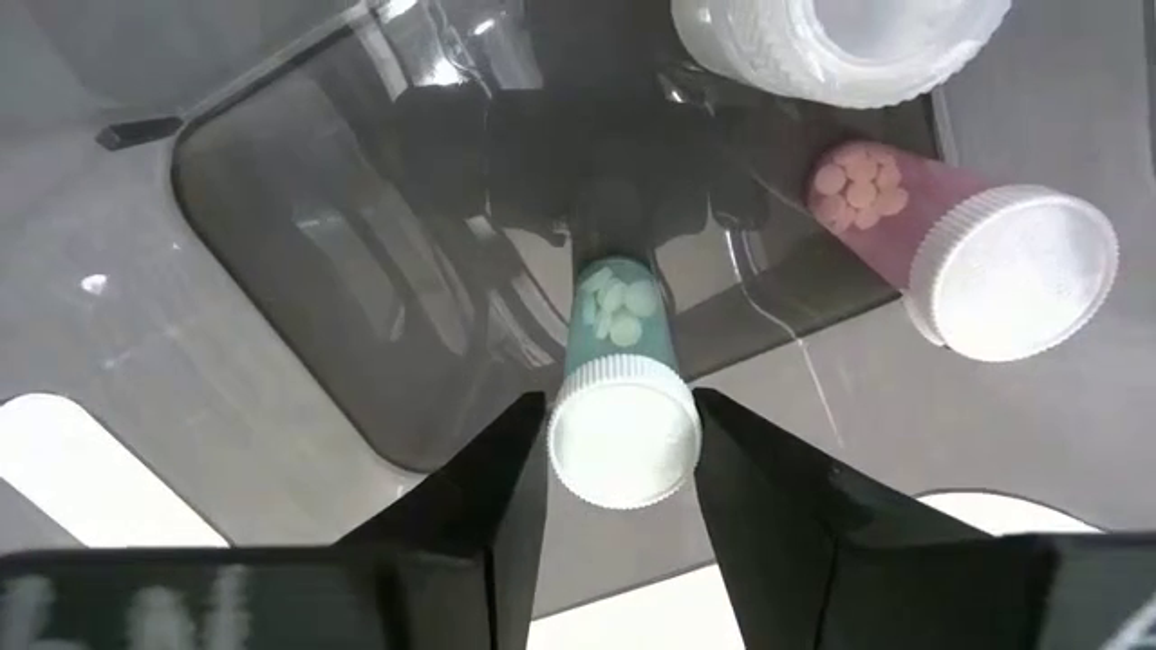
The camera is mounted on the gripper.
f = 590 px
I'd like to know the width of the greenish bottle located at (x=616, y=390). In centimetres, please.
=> 2.0 centimetres
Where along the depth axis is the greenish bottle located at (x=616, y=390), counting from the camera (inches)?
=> 3.6 inches
